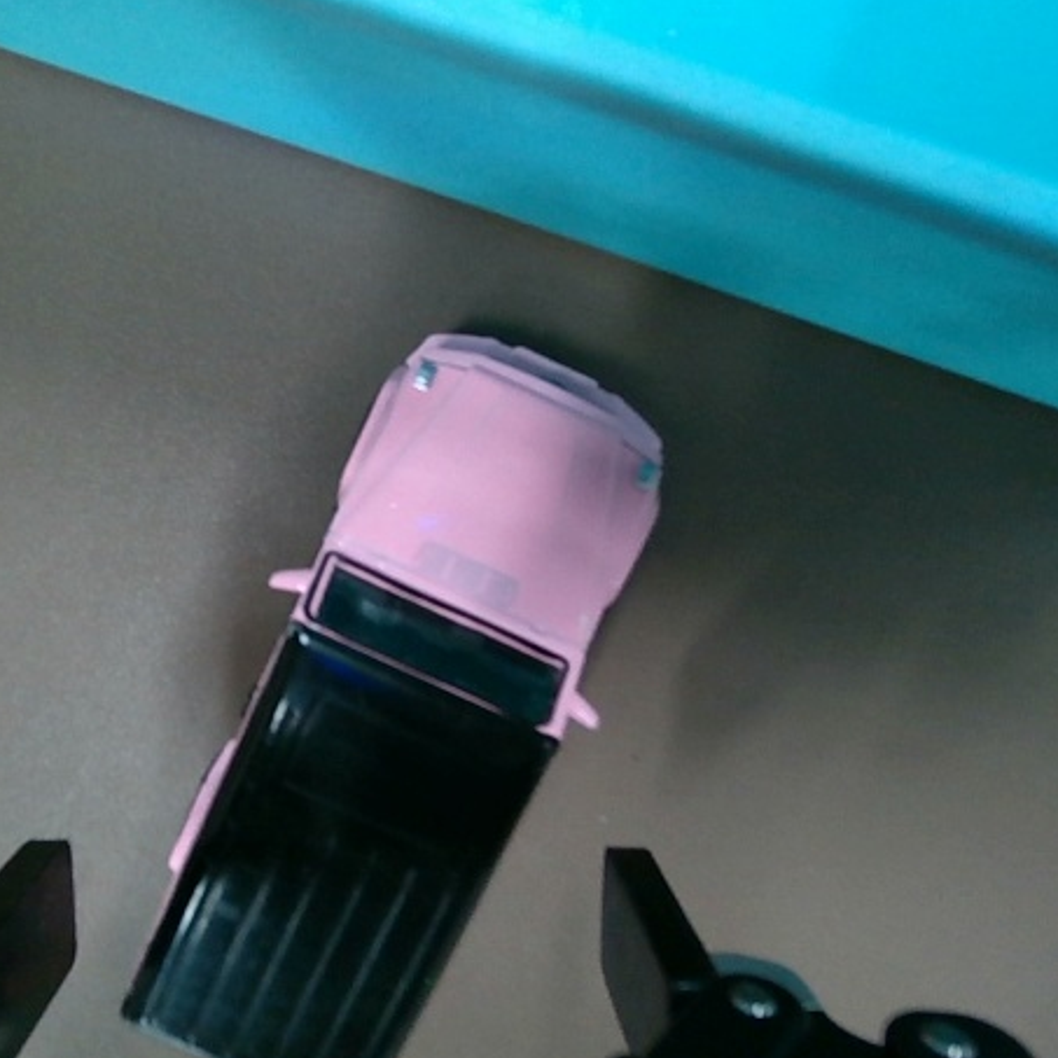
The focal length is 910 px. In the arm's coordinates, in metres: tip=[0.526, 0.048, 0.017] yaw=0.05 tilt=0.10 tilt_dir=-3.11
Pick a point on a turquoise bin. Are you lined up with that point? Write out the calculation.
Turquoise bin: at (900, 159)
Going straight down, the gripper lands at: (345, 865)
Error right in the image: about 0.061 m
Error up in the image: about 0.101 m
Image right, in the arm's axes = (cos(yaw), sin(yaw)) = (cos(0.05), sin(0.05)) = (0.999, 0.050)
Image up, in the arm's axes = (-sin(yaw), cos(yaw)) = (-0.050, 0.999)
Move = error right * image right + error up * image up = 0.061 * (0.999, 0.050) + 0.101 * (-0.050, 0.999) = (0.056, 0.104) m
New position = tip + move = (0.526, 0.048) + (0.056, 0.104) = (0.582, 0.152) m
Distance to move = sqrt(0.056^2 + 0.104^2) = 0.118 m
Lined up (within 0.02 m)? 0.118 >= 0.02, so no
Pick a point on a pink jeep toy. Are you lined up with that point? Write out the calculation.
Pink jeep toy: at (412, 706)
Going straight down, the gripper lands at: (345, 865)
Error right in the image: about 0.015 m
Error up in the image: about 0.038 m
Image right, in the arm's axes = (cos(yaw), sin(yaw)) = (cos(0.05), sin(0.05)) = (0.999, 0.050)
Image up, in the arm's axes = (-sin(yaw), cos(yaw)) = (-0.050, 0.999)
Move = error right * image right + error up * image up = 0.015 * (0.999, 0.050) + 0.038 * (-0.050, 0.999) = (0.013, 0.039) m
New position = tip + move = (0.526, 0.048) + (0.013, 0.039) = (0.539, 0.087) m
Distance to move = sqrt(0.013^2 + 0.039^2) = 0.041 m
Lined up (within 0.02 m)? 0.041 >= 0.02, so no
